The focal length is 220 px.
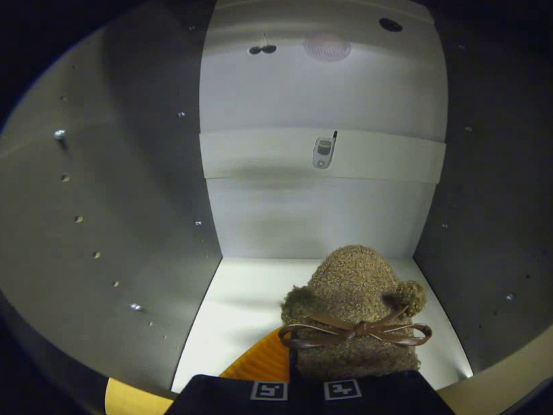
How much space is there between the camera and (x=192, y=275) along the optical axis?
0.851 feet

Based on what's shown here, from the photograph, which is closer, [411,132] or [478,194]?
[478,194]

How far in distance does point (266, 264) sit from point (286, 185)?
15.3cm

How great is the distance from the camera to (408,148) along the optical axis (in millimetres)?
256

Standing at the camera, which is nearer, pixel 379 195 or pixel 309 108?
pixel 309 108

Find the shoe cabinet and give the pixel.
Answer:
[97,200]

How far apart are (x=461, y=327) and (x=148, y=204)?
0.388m

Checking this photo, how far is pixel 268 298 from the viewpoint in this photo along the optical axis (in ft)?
0.921

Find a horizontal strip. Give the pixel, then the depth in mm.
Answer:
(395, 156), 265 mm

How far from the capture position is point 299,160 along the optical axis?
286 mm

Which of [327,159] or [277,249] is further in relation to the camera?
[277,249]

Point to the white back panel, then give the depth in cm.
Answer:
(321, 213), 32.0 cm

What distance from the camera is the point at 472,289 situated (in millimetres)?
167

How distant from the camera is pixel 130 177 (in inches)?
6.21

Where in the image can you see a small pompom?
(411,297)

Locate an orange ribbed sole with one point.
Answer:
[262, 362]

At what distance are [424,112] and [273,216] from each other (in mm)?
282

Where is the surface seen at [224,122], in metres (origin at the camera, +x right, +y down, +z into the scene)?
(-0.072, -0.129, 0.271)

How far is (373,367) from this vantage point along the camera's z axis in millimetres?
66

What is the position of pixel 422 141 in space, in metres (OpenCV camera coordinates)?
(0.194, -0.112, 0.247)

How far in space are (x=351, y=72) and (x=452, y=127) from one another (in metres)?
0.160

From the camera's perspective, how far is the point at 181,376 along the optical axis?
6.02 inches

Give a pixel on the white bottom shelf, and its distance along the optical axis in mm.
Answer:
[236,302], 275 mm
